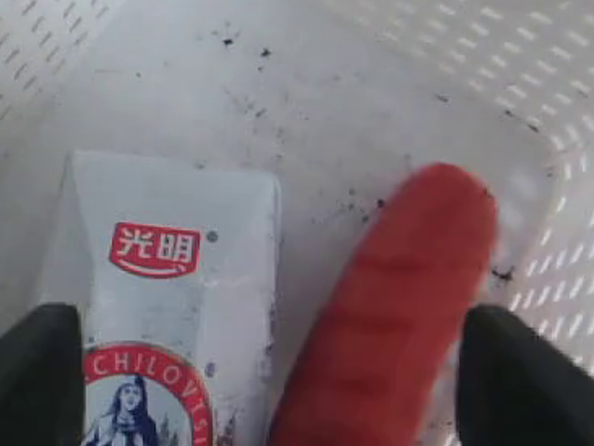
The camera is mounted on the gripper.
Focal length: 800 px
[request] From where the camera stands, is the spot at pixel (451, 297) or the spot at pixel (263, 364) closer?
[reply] spot at pixel (263, 364)
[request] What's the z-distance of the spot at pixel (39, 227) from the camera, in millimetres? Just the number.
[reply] 201
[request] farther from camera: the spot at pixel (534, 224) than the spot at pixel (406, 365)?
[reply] yes
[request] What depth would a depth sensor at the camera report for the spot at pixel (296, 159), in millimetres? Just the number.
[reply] 209
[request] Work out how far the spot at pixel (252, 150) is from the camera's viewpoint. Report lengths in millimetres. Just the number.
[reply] 209
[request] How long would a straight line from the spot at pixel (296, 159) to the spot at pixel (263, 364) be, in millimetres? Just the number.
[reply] 68
